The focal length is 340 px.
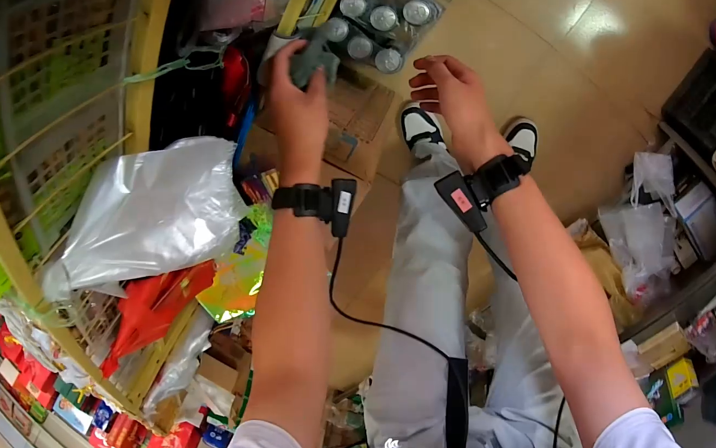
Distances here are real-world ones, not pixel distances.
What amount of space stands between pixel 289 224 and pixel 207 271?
0.418 meters

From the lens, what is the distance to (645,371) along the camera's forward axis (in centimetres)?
56.7

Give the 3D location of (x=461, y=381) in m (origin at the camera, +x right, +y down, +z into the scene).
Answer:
(0.144, 0.222, 0.421)

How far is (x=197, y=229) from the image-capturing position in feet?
1.089

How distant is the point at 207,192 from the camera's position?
34.3cm

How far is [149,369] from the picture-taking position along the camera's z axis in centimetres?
63.0

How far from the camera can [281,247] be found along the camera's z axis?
0.354 meters

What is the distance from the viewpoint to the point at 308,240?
363 mm

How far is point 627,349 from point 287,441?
2.548 feet

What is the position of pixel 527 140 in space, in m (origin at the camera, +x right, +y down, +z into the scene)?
(0.440, -0.221, 0.781)

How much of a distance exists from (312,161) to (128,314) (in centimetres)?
34.8

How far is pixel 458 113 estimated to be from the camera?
327 mm

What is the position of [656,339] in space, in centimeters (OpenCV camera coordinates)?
(69.2, 26.3, 51.2)

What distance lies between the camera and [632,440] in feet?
0.493

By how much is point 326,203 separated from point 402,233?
0.819 feet

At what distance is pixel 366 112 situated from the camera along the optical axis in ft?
2.159

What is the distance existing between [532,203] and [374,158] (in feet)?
1.089

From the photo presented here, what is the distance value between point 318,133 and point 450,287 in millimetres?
344
